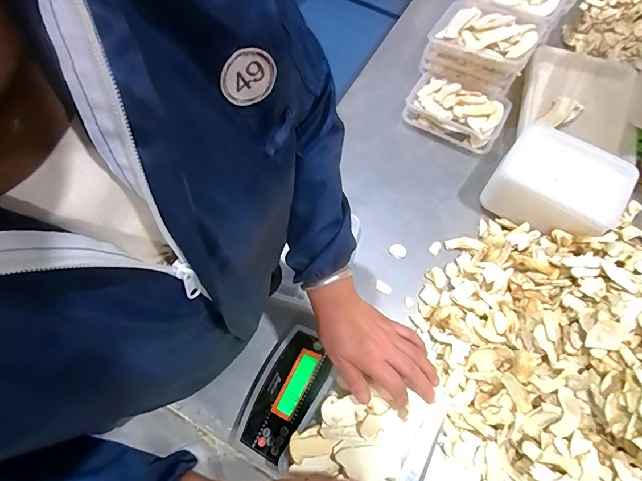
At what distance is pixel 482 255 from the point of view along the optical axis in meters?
0.680

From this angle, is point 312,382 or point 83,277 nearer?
point 83,277

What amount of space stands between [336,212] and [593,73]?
745 millimetres

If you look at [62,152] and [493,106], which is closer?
[62,152]

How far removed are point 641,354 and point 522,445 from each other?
184mm

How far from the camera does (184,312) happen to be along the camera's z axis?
0.242 metres

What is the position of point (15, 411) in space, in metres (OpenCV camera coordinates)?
(-0.154, 0.086, 0.188)

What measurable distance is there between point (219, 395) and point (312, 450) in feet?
0.636

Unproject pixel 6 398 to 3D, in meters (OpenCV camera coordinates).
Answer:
(-0.153, 0.077, 0.182)

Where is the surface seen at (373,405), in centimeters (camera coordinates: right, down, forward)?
(6.4, 20.5, 48.1)

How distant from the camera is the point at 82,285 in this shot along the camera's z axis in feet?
0.596

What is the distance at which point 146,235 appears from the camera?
199 millimetres

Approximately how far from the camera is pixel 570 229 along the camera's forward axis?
637 mm

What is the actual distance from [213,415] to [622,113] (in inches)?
36.70

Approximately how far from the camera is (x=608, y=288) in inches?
21.84

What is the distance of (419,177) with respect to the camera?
0.734 m

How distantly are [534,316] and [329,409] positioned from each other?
32.5 centimetres

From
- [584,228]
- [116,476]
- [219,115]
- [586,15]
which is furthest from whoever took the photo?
[586,15]

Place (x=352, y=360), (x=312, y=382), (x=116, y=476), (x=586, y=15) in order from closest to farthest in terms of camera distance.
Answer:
(x=116, y=476), (x=352, y=360), (x=312, y=382), (x=586, y=15)

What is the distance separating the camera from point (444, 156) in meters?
0.765

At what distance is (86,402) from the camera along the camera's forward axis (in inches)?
8.74

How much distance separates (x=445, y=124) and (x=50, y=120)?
0.726m

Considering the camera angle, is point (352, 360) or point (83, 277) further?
point (352, 360)
